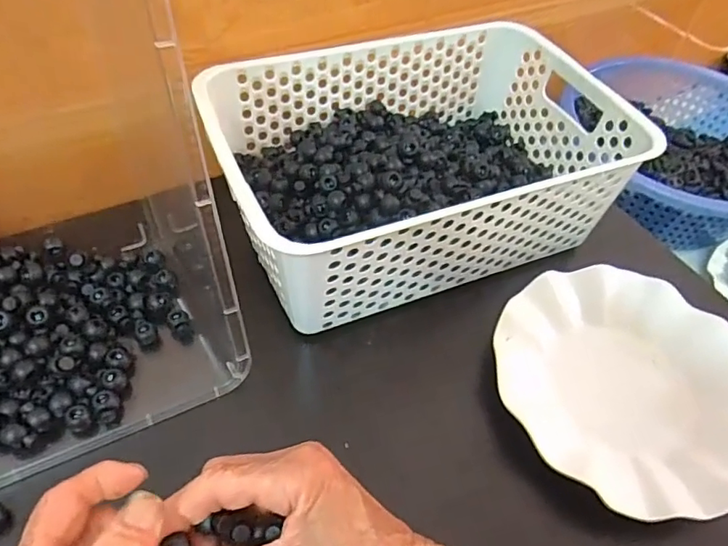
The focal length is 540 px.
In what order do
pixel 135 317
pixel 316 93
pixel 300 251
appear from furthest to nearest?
pixel 316 93 > pixel 135 317 > pixel 300 251

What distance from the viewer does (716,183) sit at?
0.591 metres

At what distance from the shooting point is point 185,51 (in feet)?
1.322

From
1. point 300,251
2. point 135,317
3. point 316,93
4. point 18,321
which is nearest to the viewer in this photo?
point 300,251

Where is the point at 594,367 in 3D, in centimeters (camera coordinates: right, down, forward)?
(17.0, 6.9, 39.8)

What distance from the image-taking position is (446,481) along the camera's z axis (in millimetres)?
387

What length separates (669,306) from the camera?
0.417 metres

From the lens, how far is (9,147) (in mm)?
387

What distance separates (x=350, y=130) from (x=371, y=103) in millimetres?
55

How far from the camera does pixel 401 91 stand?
499mm

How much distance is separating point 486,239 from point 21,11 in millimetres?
338

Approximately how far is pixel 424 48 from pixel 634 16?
1.763 feet

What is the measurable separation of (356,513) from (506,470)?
0.172 m

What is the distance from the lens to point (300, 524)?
0.239 meters

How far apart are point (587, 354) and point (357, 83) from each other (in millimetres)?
295

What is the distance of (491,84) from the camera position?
1.782 ft

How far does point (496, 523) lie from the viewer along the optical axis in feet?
1.205

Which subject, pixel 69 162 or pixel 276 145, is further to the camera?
pixel 276 145

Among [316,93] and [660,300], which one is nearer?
[660,300]

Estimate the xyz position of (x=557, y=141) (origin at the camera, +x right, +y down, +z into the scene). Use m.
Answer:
(0.177, -0.120, 0.492)

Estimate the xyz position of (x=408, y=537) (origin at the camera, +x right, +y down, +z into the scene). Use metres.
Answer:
(0.021, 0.123, 0.250)

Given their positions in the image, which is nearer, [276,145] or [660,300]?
[660,300]

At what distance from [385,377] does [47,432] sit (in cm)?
22.7
